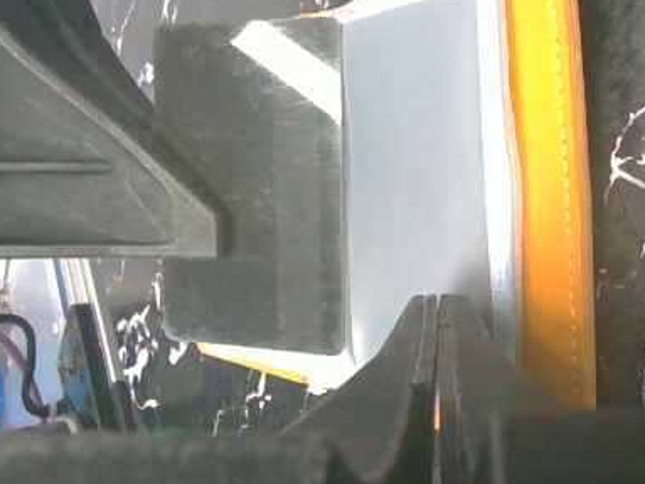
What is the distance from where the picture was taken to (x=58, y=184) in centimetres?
20.5

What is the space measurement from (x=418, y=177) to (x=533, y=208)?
3.4 centimetres

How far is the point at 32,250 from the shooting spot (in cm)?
20.6

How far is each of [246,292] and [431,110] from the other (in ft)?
0.247

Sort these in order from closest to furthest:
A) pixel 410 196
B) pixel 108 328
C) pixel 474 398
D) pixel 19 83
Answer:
pixel 474 398 < pixel 410 196 < pixel 19 83 < pixel 108 328

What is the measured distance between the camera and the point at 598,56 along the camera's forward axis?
0.407 feet

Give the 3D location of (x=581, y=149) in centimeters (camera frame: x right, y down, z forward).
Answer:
(4.6, -1.6, 12.3)

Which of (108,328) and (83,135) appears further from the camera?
(108,328)

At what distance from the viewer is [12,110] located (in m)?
0.205

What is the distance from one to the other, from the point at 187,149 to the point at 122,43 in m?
0.220

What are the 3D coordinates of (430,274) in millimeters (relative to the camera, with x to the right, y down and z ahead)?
(24, 7, 158)

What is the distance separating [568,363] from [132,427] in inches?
12.48

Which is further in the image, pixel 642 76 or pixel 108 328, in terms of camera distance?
pixel 108 328

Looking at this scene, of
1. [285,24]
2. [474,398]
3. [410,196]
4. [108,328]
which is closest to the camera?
[474,398]

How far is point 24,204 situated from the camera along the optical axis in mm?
209

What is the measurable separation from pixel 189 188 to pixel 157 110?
2.3cm

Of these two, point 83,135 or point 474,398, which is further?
point 83,135

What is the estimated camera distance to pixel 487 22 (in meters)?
0.134

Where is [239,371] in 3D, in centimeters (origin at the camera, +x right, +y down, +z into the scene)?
(-2.8, 4.6, 27.4)

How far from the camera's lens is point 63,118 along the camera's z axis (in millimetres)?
202

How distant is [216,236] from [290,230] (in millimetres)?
19

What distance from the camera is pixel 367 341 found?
18.2 centimetres

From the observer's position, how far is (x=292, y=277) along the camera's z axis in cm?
19.3
